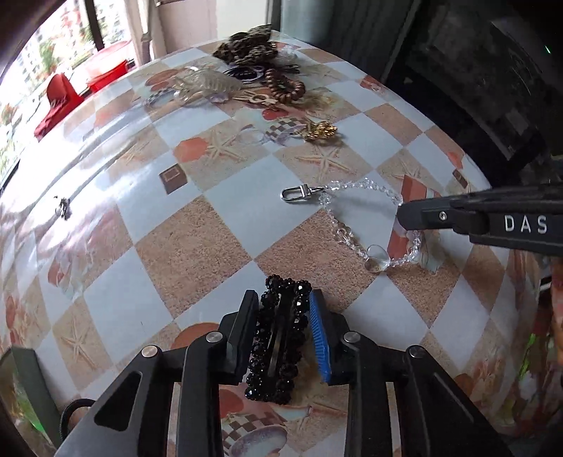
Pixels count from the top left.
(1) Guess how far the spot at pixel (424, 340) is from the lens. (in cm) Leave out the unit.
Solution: 12.7
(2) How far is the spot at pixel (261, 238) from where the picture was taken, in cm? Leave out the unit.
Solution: 14.5
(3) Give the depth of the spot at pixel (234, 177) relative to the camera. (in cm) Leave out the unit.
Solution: 16.0
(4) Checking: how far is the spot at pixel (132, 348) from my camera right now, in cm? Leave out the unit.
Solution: 10.8
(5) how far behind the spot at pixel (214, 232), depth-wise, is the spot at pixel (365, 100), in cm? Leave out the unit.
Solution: 8.0
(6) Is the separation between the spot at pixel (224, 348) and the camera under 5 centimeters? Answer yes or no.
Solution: no
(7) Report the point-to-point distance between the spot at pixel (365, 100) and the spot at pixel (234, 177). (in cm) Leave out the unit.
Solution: 20.5
